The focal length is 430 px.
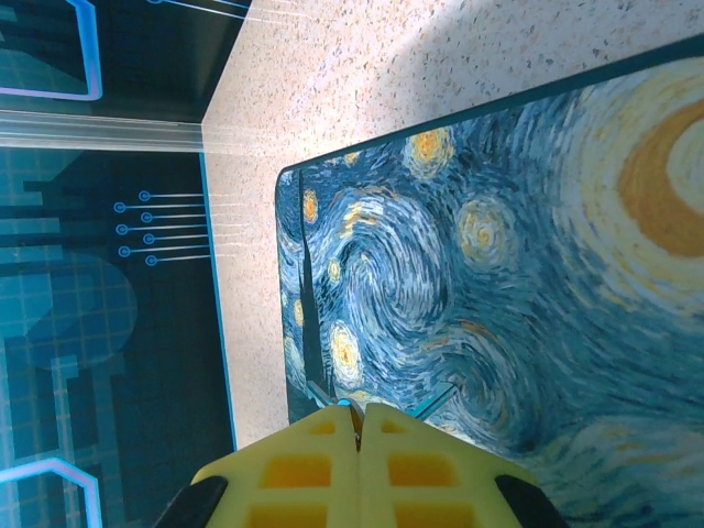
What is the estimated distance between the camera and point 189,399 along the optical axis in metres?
0.724

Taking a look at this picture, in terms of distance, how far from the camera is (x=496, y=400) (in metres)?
0.099

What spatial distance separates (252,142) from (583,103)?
1.405 ft

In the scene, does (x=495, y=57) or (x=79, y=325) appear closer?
(x=495, y=57)

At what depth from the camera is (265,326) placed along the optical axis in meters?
0.479

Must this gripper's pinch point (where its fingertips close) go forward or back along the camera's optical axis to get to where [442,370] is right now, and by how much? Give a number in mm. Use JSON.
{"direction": "forward", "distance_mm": 19}

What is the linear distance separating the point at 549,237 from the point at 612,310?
18 mm

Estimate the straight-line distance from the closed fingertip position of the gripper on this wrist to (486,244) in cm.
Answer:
4.9

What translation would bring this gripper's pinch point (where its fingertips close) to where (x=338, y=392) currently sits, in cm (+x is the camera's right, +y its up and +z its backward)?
(-0.7, -1.0, -6.2)

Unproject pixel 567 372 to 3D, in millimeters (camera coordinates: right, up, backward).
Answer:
(42, -20, -84)

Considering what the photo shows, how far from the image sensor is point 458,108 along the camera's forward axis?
192 millimetres

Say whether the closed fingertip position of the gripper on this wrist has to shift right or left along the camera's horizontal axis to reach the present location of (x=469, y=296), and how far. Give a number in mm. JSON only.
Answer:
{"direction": "right", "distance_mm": 26}

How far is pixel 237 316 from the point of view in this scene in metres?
0.594

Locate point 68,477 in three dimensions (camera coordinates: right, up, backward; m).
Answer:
(-0.424, -0.312, -0.634)

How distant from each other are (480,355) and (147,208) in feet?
2.417

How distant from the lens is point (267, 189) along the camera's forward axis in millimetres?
433

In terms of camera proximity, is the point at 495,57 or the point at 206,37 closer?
the point at 495,57

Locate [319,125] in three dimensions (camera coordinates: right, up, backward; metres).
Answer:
(-0.025, 0.105, -0.318)

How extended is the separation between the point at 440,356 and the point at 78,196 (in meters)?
0.741

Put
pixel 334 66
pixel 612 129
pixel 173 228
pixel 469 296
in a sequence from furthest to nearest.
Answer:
pixel 173 228
pixel 334 66
pixel 469 296
pixel 612 129

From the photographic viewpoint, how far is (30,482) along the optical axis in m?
0.613

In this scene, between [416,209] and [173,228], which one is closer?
[416,209]

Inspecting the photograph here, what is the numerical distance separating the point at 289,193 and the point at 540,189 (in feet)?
0.350

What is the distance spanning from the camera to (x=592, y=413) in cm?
8.0

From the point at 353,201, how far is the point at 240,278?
1.473 ft

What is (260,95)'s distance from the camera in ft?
1.408

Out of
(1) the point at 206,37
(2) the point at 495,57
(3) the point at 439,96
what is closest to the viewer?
(2) the point at 495,57
